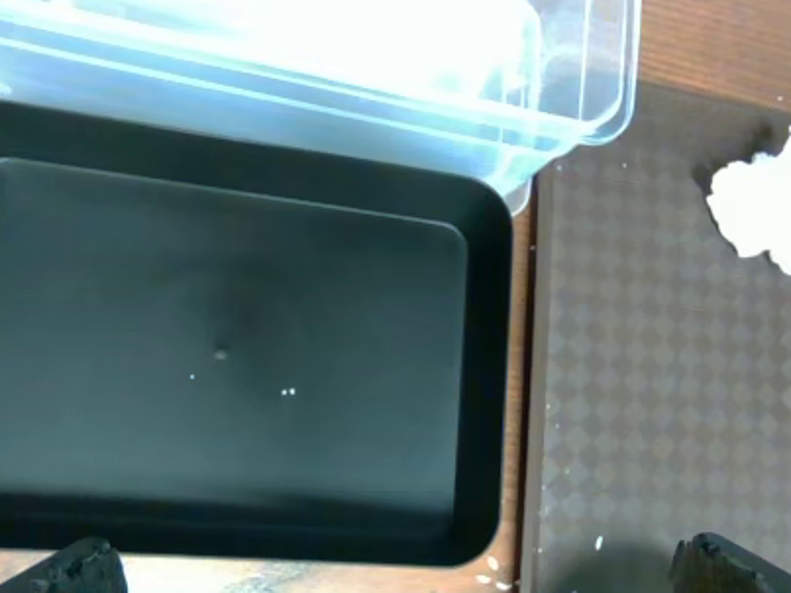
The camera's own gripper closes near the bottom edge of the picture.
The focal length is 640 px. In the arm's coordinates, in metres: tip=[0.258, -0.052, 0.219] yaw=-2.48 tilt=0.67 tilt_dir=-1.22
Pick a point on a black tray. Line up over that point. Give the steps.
Black tray: at (183, 354)
Where the gripper would land: (283, 491)
Offset right in the picture ≈ -0.051 m
Offset up in the picture ≈ 0.065 m
Picture right, in the arm's axes = (cos(yaw), sin(yaw)) = (cos(-2.48), sin(-2.48)) = (-0.789, -0.614)
Picture up, in the arm's axes = (-sin(yaw), cos(yaw)) = (0.614, -0.789)
Move = offset right × picture right + offset up × picture up = -0.051 × (-0.789, -0.614) + 0.065 × (0.614, -0.789) = (0.080, -0.020) m
Goal = tip + move = (0.258, -0.052) + (0.080, -0.020) = (0.338, -0.072) m
Distance to move = √(0.080² + (-0.020)²) = 0.082 m
Already lined up (within 0.02 m)? 0.082 ≥ 0.02, so no
